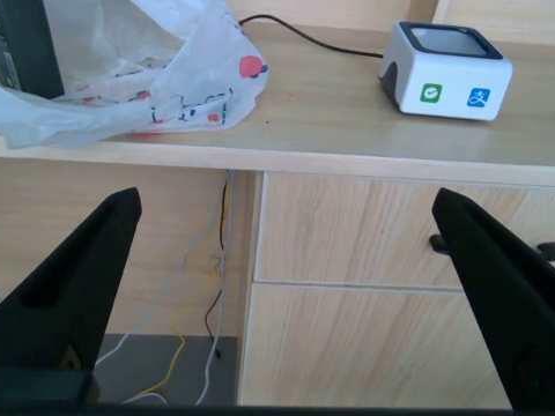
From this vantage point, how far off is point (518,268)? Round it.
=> roughly 9 cm
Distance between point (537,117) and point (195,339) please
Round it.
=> roughly 104 cm
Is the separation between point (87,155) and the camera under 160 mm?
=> no
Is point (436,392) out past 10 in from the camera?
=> yes
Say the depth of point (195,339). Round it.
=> roughly 116 cm
